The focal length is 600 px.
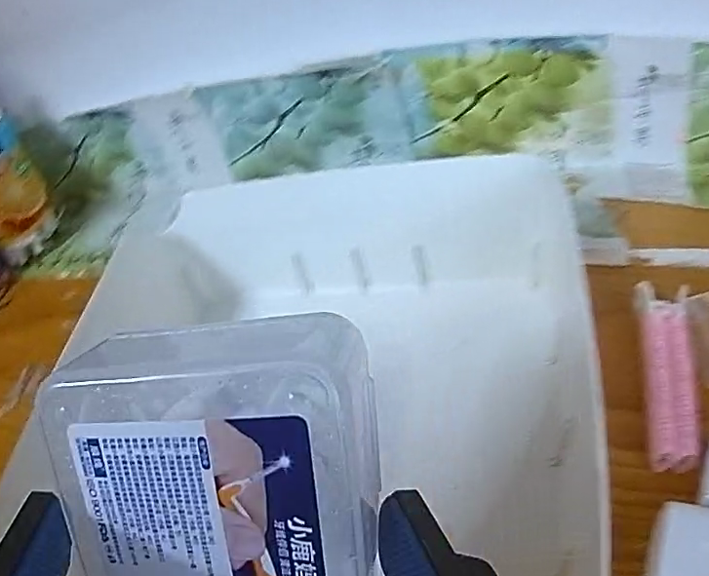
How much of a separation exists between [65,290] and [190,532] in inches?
16.77

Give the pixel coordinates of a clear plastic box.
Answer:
[207, 534]

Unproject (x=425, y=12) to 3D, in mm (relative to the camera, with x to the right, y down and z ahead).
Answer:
(54, -180, 367)

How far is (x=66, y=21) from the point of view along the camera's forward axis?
16.14 inches

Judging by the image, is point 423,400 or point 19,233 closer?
point 423,400

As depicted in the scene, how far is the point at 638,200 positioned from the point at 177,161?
0.373 metres

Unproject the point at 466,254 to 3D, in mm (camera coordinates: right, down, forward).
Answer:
(66, -20, 351)

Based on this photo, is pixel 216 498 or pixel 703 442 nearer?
pixel 216 498

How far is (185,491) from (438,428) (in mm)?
218

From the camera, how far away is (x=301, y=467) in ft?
0.316

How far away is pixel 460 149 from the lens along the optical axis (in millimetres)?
441

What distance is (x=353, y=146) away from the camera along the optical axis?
45.7cm

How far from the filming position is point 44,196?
1.619 ft

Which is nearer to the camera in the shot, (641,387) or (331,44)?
(641,387)

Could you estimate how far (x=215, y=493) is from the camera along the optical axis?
0.320 feet

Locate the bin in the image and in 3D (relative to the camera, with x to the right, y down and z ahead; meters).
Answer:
[462,339], at (0.061, 0.028, 0.336)

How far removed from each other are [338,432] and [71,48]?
45.8 cm

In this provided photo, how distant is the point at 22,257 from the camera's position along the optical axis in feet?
1.644

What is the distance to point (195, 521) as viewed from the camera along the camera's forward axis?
99mm
